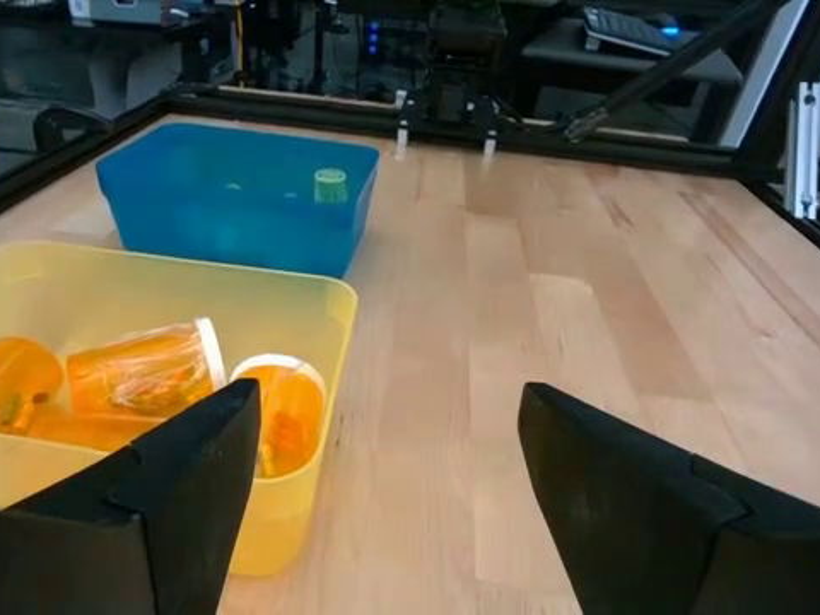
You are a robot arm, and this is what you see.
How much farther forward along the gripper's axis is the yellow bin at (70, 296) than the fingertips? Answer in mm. I'd say 196 mm.
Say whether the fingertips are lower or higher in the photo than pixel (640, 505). The fingertips are higher in the photo.
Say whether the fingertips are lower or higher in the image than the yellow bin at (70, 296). The fingertips are lower in the image.
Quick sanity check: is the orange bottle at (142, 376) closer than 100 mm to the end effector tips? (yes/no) No
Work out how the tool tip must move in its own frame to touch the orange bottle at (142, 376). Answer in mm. It's 103 mm left, 59 mm down and 131 mm forward in the gripper's frame.
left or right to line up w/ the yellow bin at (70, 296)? Left, I think.
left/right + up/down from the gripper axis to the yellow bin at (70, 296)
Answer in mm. The in-plane displacement from the gripper axis to the yellow bin at (70, 296) amounts to 163 mm left and 41 mm down.
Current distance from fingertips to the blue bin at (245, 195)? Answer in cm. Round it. Roughly 29 cm.
